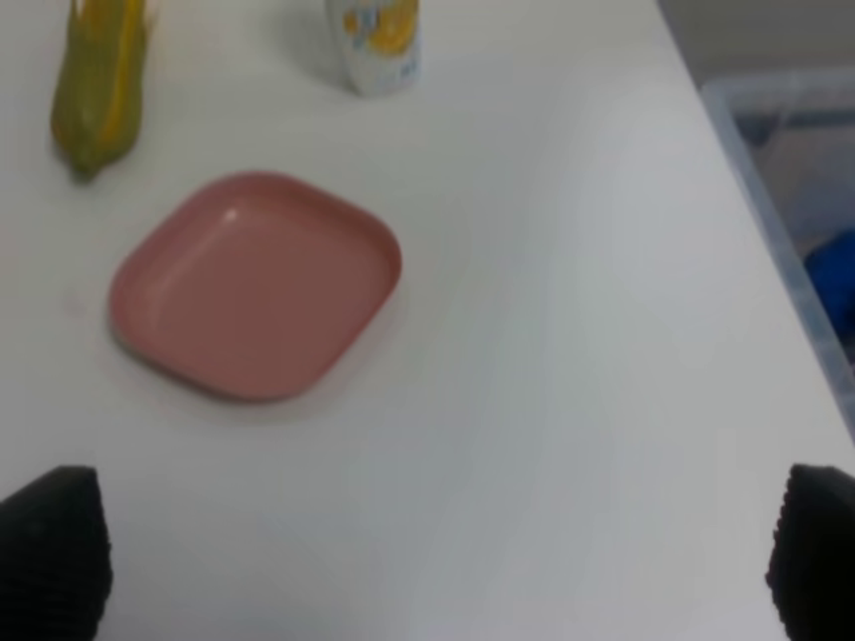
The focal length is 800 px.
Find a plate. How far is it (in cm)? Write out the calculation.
Pixel: (255, 302)
Edges: (177, 375), (328, 194)
Apparent size = sqrt((328 - 177)**2 + (375 - 194)**2) = 236 px
Actual size ~ 13.3 cm
Distance = focal length * actual size / apparent size = 800 * 13.3 / 236 = 45.1 cm
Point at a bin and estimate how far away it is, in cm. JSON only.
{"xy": [788, 175], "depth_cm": 63.3}
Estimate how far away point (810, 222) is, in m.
0.687
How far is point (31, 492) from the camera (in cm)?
10.5
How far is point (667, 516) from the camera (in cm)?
37.7
